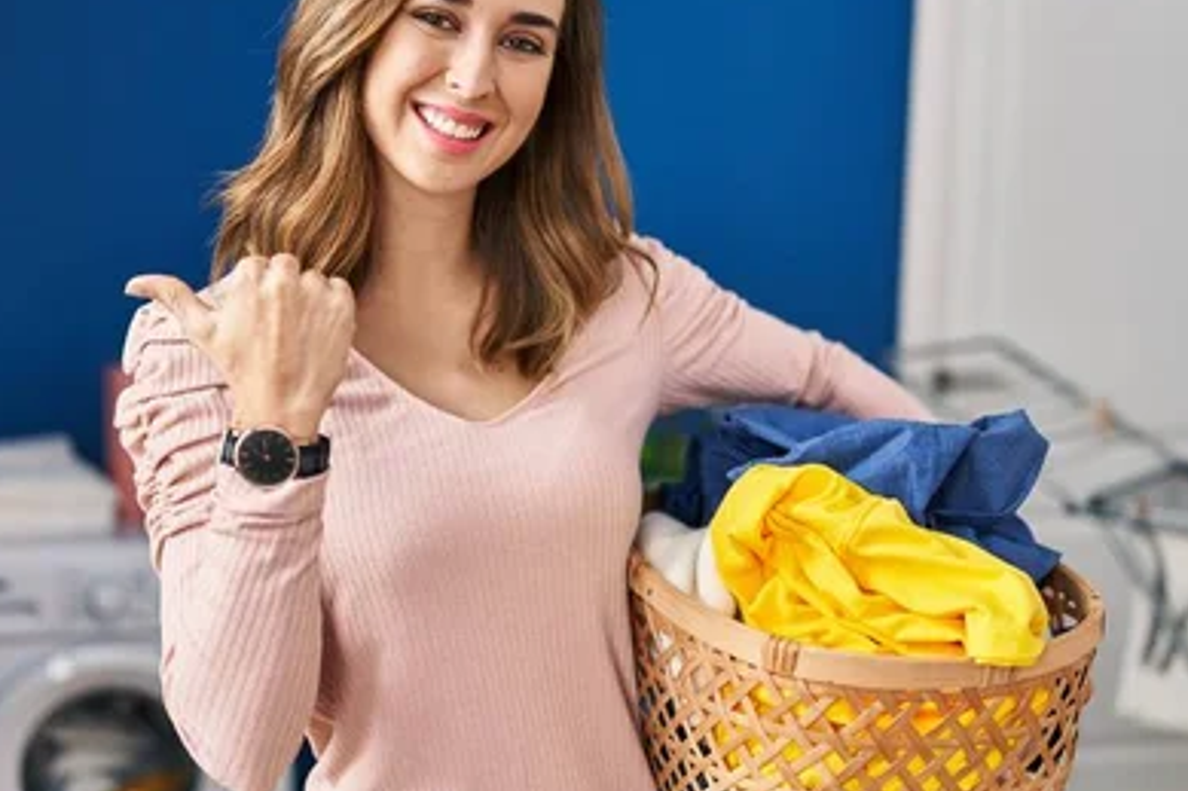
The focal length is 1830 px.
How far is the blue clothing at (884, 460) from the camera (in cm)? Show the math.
Edge pixels: (662, 490), (1059, 555)
True size ≈ 31.5 cm
Size in pixels = √((1059 − 662)² + (555 − 490)²) = 402 px
Depth = focal length × true size ÷ size in pixels = 1830 × 31.5 ÷ 402 = 143.4 cm
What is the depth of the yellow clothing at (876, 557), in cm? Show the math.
Edge pixels: (716, 508), (1034, 664)
True size ≈ 25.5 cm
Size in pixels = √((1034 − 716)² + (664 − 508)²) = 354 px
Depth = focal length × true size ÷ size in pixels = 1830 × 25.5 ÷ 354 = 131.8 cm
